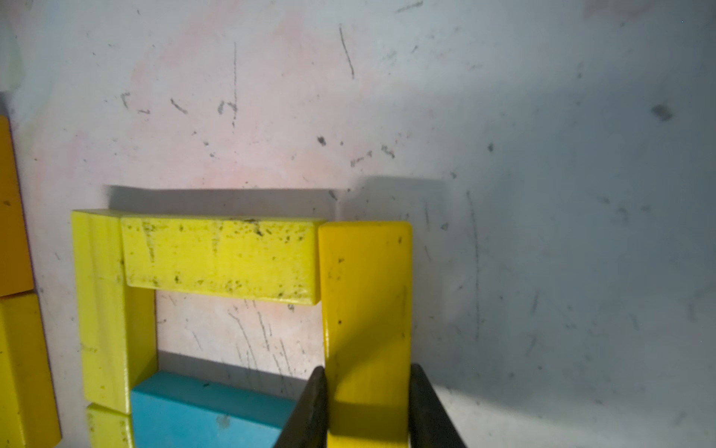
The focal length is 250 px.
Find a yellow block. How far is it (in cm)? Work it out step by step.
Pixel: (366, 251)
Edge pixels: (324, 335), (410, 335)
Size in the image = 410 − 324 = 86 px
True size ≈ 2.8 cm
Depth = focal length × true size / size in the image = 250 × 2.8 / 86 = 8.1 cm
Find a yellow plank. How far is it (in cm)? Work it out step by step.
Pixel: (118, 321)
Edge pixels: (109, 211), (123, 412)
Size in the image = √((123 − 109)² + (412 − 211)²) = 201 px
True size ≈ 9.2 cm
Depth = focal length × true size / size in the image = 250 × 9.2 / 201 = 11.4 cm
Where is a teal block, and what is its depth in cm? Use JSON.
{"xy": [187, 411], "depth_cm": 11.4}
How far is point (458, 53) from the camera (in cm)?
8.8
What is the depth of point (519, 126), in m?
0.09
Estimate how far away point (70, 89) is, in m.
0.13
